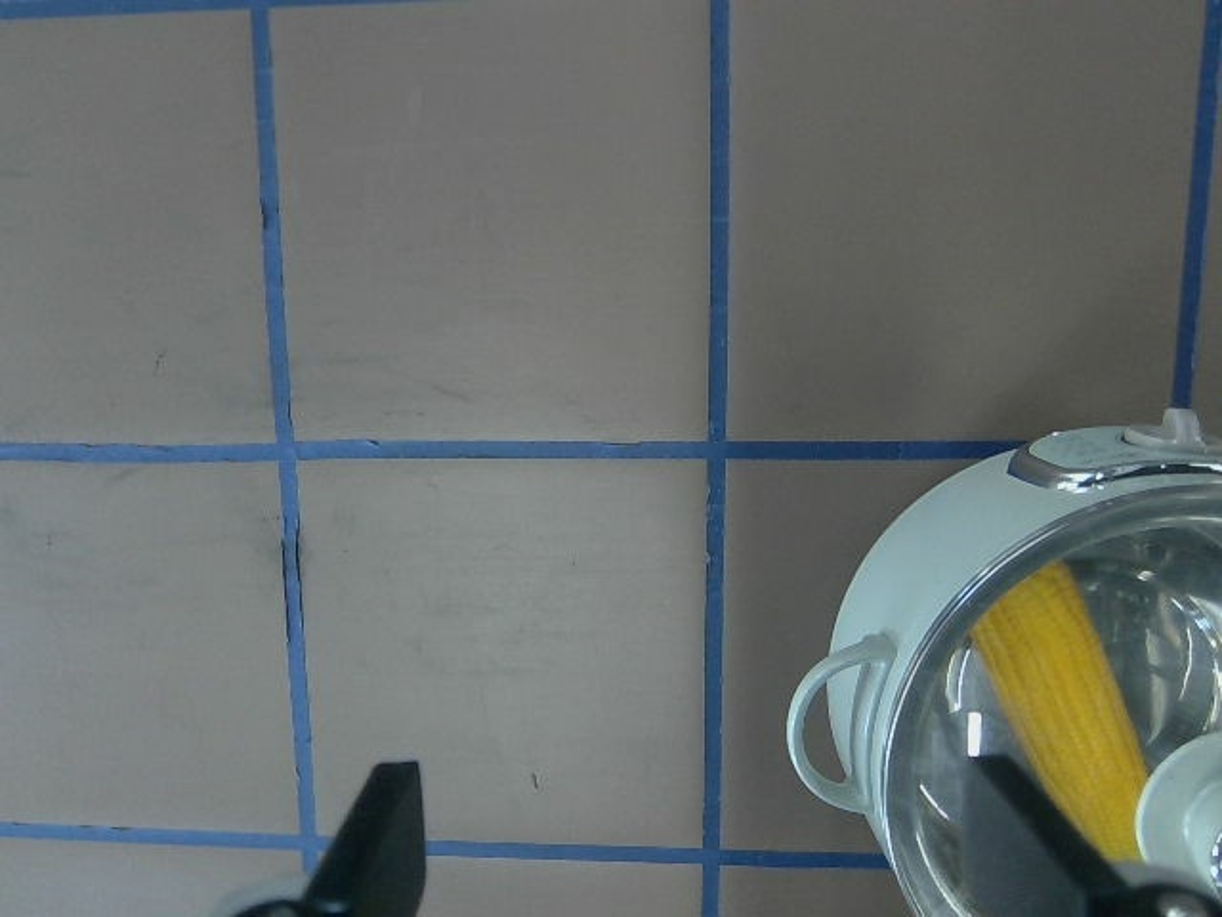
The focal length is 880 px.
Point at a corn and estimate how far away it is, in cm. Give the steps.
Pixel: (1037, 640)
Edges: (1020, 743), (1121, 700)
Apparent size = sqrt((1121 - 1020)^2 + (743 - 700)^2) = 110 px
Physical size ≈ 4.8 cm
Depth = focal length * physical size / apparent size = 880 * 4.8 / 110 = 38.4 cm
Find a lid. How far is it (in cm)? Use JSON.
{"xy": [1072, 663], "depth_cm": 38.3}
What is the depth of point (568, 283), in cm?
46.7
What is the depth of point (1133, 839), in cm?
39.0
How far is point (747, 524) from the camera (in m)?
0.480
